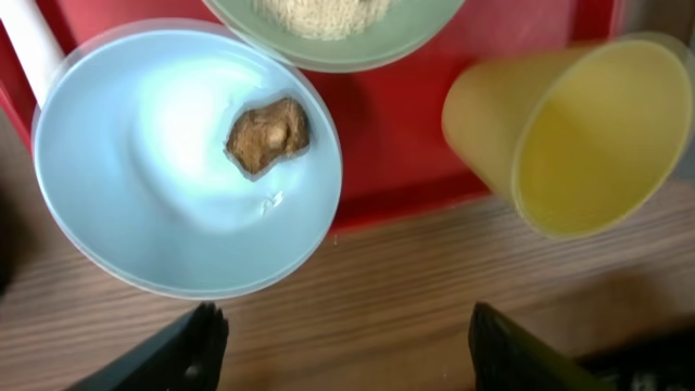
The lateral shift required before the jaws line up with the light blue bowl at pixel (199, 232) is 8.2 centimeters to the left.
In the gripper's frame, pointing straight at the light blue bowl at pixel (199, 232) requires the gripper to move down.
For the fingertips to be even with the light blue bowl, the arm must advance 9.6 centimeters.
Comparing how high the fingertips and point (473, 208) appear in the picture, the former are lower.
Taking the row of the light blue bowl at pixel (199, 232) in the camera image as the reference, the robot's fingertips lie below it.
